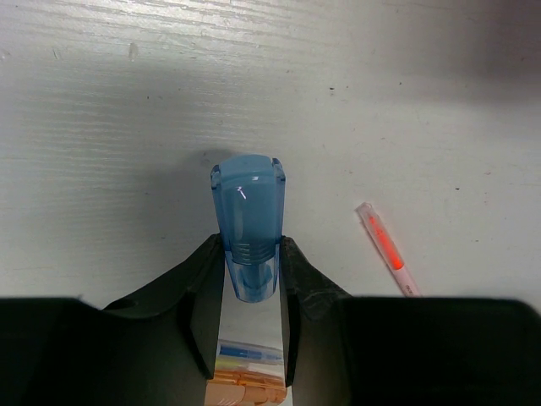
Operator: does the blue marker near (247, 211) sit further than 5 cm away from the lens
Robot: yes
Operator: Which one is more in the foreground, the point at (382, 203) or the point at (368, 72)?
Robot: the point at (368, 72)
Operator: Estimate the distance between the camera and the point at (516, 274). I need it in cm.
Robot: approximately 26.7 cm
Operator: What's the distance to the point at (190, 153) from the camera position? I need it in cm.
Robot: approximately 15.4 cm
